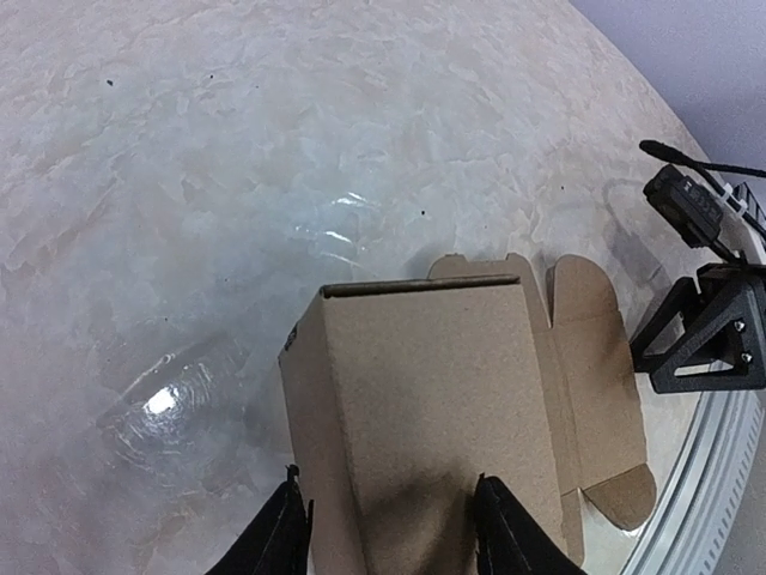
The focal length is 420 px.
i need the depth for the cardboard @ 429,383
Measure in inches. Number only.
4.0
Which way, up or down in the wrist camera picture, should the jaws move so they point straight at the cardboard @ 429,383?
up
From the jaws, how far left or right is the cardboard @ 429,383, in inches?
right: 0.4
